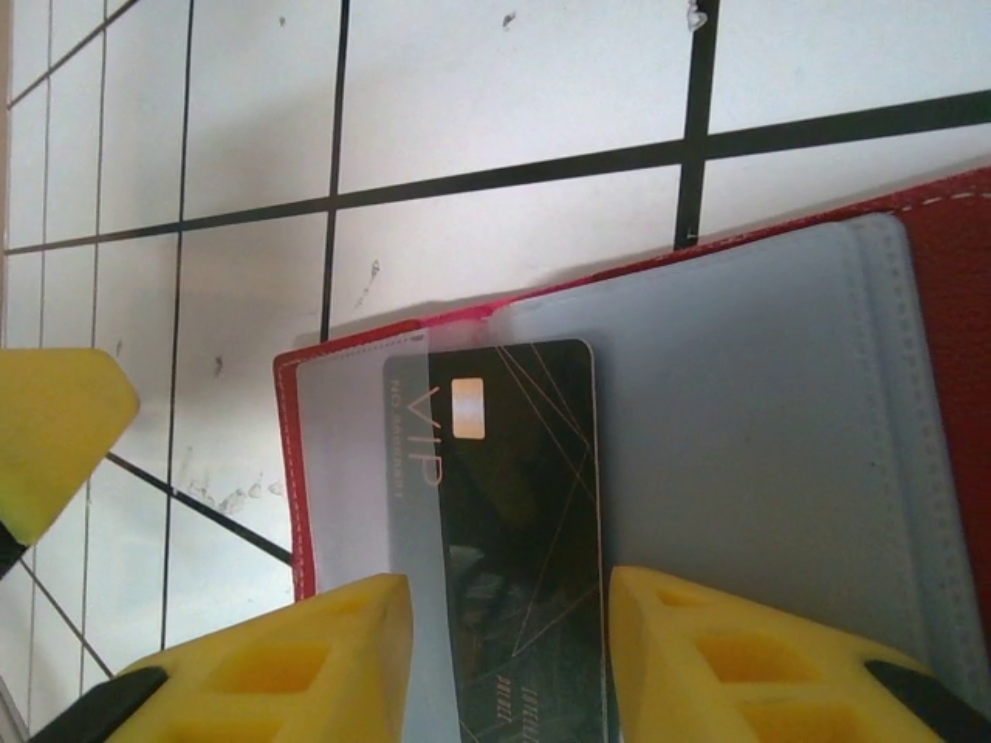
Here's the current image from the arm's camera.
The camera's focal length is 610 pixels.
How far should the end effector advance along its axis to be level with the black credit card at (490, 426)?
For the fingertips to be even with the black credit card at (490, 426), the arm must advance 3 cm.
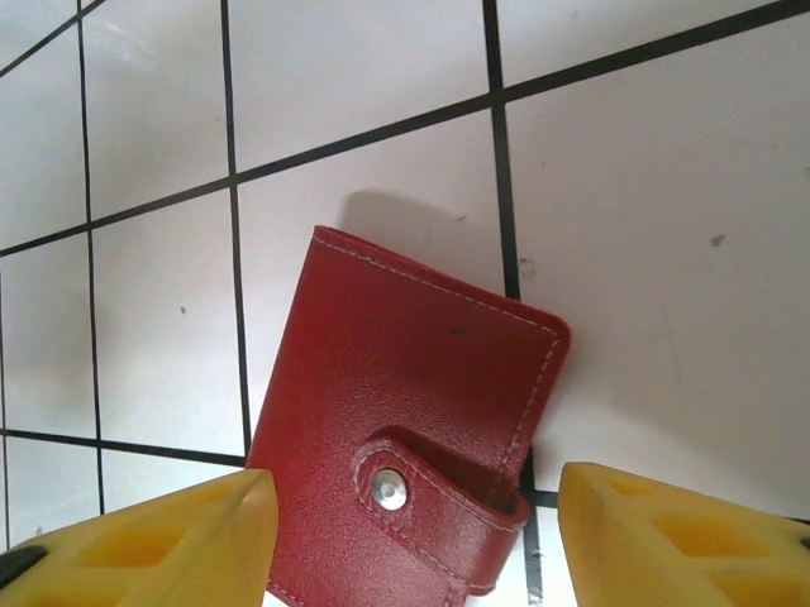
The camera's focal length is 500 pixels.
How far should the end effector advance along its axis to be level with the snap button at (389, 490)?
For the fingertips to be even with the snap button at (389, 490), the arm must advance 2 cm.
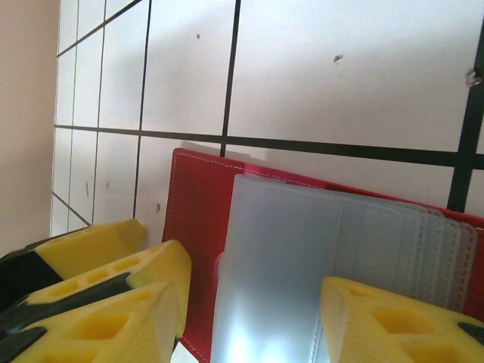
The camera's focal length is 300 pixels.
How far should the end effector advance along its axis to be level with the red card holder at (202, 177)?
For the fingertips to be even with the red card holder at (202, 177), the arm must advance 7 cm.
